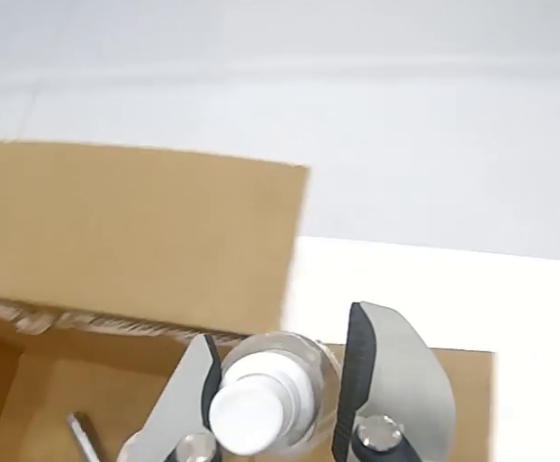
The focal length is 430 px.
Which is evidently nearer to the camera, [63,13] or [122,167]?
[122,167]

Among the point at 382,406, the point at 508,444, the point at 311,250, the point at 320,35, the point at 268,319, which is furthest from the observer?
the point at 320,35

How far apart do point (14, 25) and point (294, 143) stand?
1201 mm

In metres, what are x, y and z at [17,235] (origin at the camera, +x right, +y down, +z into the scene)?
(-0.183, 0.004, 0.309)

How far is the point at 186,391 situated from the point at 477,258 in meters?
0.399

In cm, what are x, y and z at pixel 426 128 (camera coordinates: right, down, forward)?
(41.1, -28.8, 130.4)

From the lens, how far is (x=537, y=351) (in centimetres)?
37.7

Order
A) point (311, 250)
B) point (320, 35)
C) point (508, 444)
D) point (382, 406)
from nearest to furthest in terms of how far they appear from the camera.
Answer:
1. point (382, 406)
2. point (508, 444)
3. point (311, 250)
4. point (320, 35)

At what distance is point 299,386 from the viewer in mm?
98

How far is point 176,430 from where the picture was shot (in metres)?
0.086

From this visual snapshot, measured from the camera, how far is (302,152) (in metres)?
1.313

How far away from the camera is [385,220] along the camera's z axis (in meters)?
1.174

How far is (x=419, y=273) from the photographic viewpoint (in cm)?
43.2

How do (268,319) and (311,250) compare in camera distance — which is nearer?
(268,319)

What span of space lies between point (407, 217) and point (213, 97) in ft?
2.345

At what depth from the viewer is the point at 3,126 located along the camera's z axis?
58.17 inches

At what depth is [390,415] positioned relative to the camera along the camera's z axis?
8.5 centimetres

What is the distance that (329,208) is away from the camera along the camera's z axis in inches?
47.68

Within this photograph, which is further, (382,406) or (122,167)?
(122,167)

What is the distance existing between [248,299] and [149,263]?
70mm

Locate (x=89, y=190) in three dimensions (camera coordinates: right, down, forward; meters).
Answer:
(-0.134, -0.026, 0.315)

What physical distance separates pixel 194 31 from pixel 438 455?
5.652 feet

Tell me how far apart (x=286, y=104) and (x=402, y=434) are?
1393mm
